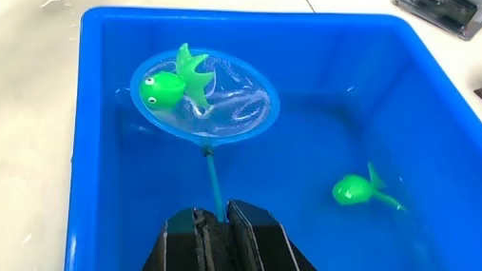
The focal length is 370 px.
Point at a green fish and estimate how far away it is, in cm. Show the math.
Pixel: (165, 87)
Edge pixels: (148, 76), (213, 76)
Span in the image = 213 - 148 = 65 px
Actual span ≈ 3.3 cm
Distance = focal length × actual span / span in the image = 370 × 3.3 / 65 = 18.8 cm
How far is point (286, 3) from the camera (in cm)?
37.3
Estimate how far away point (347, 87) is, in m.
0.260
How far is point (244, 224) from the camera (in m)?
0.074
